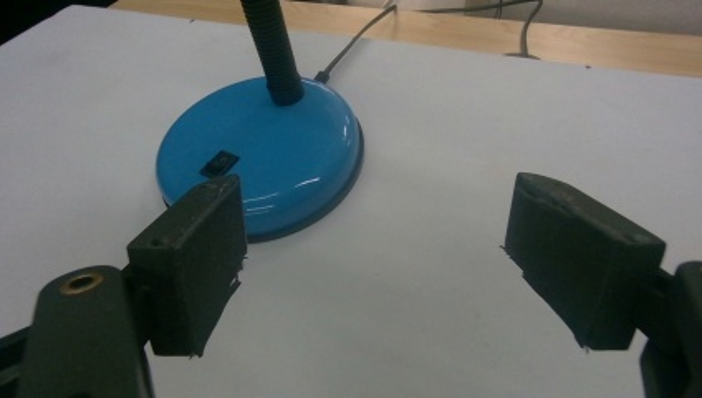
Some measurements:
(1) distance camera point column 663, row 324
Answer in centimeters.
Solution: About 6.4 cm from the camera.
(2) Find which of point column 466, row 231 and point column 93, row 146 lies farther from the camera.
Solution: Point column 93, row 146, I'd say.
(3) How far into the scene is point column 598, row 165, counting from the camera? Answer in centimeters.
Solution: Roughly 22.7 cm.
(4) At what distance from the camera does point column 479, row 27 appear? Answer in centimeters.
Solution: About 37.4 cm from the camera.
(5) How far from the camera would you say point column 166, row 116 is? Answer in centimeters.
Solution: Its depth is about 30.1 cm.
